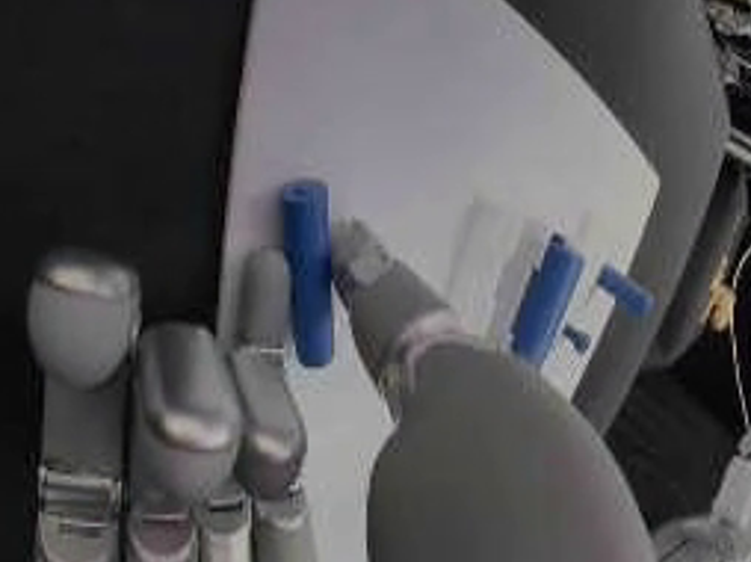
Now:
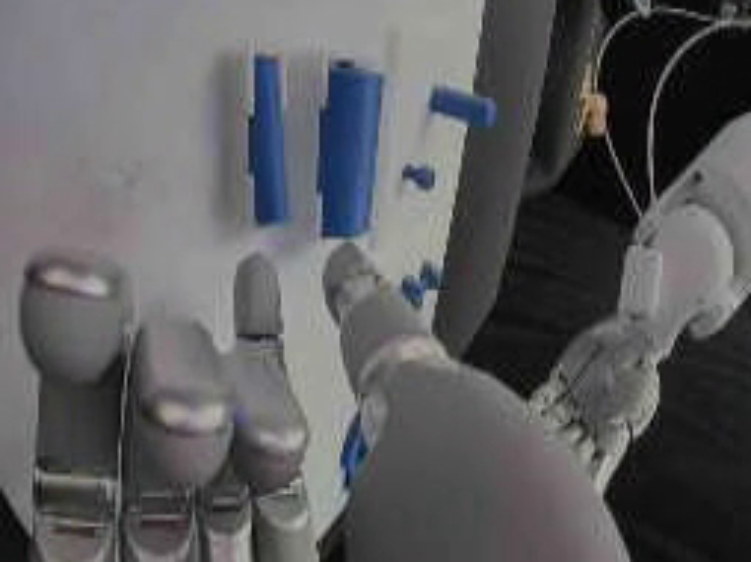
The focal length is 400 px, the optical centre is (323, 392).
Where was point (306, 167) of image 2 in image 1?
[502, 305]
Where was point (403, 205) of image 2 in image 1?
[559, 360]
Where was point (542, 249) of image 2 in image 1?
[645, 428]
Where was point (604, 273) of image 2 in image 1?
[700, 472]
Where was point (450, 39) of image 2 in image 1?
[619, 220]
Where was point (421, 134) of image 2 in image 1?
[585, 302]
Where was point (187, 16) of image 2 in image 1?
[465, 160]
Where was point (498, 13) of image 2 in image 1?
[664, 205]
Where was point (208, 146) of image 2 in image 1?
[448, 265]
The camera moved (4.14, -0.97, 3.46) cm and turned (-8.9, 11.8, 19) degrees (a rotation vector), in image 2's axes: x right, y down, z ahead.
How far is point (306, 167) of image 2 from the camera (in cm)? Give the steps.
Match in image 1: (502, 305)
Lens distortion: too large to triangulate
Estimated depth ≈ 17.6 cm
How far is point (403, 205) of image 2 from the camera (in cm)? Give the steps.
Match in image 1: (559, 360)
Lens distortion: too large to triangulate
Estimated depth ≈ 25.9 cm
